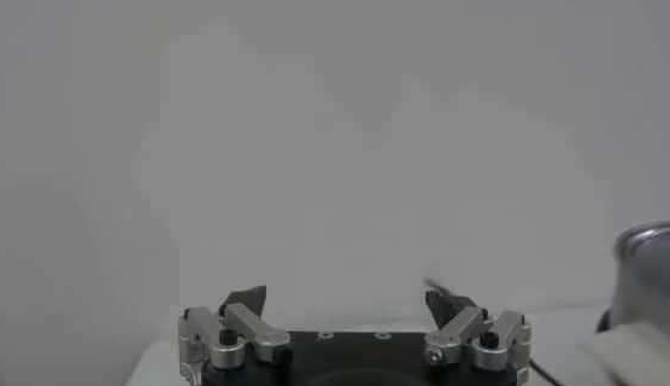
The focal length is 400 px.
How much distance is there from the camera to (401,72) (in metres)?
0.500

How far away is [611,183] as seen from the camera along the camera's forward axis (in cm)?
58.1

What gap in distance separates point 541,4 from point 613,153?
23.8cm

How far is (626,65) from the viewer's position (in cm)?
53.1

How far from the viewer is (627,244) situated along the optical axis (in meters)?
0.315

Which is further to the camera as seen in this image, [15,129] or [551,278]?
[551,278]

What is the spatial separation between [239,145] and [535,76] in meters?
0.393

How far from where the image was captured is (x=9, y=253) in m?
0.491

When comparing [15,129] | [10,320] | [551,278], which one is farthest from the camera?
[551,278]

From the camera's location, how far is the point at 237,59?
473mm

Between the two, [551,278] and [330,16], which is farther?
[551,278]

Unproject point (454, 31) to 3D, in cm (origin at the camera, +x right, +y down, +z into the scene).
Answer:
(14.7, -19.8, 49.3)

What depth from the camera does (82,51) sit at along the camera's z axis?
17.71 inches

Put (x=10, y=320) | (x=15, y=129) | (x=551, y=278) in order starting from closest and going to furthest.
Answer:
(x=15, y=129) < (x=10, y=320) < (x=551, y=278)

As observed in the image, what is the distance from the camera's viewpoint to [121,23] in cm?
44.8

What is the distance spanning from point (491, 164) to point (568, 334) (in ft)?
0.868

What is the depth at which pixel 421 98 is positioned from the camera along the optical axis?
51.2cm

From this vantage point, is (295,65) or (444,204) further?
(444,204)

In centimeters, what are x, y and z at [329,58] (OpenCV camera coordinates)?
(-0.7, -16.3, 48.5)

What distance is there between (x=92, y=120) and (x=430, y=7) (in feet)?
1.408

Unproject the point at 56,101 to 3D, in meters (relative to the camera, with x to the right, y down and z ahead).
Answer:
(-0.329, -0.107, 0.458)

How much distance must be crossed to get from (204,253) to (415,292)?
307 millimetres

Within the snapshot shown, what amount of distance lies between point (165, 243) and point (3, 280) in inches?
8.38
